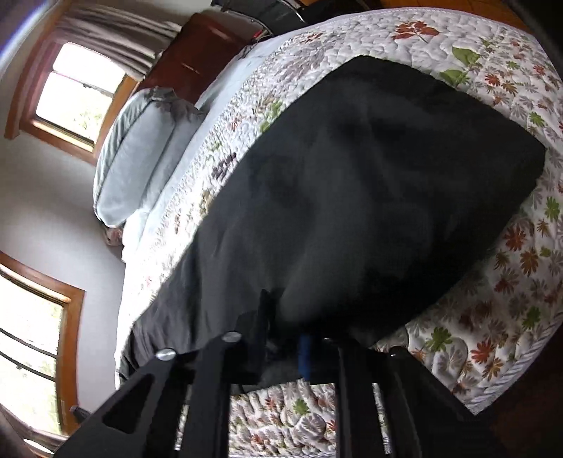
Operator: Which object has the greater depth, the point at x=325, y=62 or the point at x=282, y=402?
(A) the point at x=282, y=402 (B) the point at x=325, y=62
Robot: (B) the point at x=325, y=62
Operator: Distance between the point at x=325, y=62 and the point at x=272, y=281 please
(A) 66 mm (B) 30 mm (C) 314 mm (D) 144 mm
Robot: (C) 314 mm
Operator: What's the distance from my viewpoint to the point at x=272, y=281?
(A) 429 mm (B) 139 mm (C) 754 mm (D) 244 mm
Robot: (B) 139 mm
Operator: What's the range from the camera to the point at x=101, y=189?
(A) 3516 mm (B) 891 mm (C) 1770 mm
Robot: (B) 891 mm
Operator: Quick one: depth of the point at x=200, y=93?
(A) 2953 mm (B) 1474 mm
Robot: (B) 1474 mm
